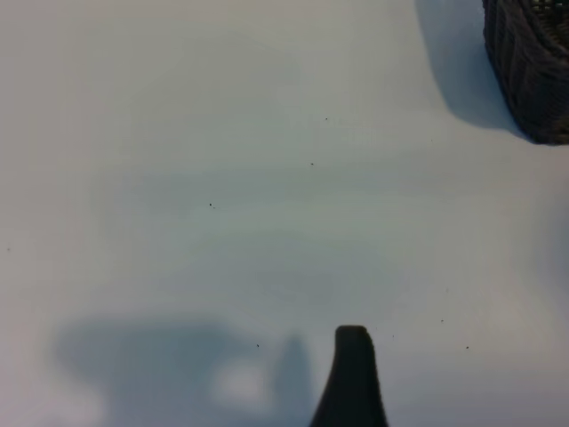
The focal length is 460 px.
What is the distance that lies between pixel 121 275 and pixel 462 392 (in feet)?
0.805

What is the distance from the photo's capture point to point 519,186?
365 millimetres

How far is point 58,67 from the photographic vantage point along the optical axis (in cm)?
42.9

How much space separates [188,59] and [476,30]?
0.906 feet

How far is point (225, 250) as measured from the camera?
0.342m

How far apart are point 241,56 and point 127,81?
106 millimetres

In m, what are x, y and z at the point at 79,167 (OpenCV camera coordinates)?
(-0.172, -0.028, 0.377)

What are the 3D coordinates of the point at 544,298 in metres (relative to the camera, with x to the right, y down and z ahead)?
(0.178, 0.068, 0.324)

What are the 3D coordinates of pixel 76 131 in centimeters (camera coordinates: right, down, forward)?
(-18.2, -6.0, 39.4)

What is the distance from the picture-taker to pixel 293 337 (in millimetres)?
312

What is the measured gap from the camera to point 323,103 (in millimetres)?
405

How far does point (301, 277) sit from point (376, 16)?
0.921 ft

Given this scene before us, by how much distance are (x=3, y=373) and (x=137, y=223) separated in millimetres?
129

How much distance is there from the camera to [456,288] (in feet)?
1.072

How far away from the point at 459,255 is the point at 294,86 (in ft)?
0.661

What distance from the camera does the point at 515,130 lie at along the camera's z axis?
39.0cm

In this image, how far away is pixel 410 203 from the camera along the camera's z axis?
0.358m

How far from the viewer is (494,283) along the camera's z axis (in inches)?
12.93
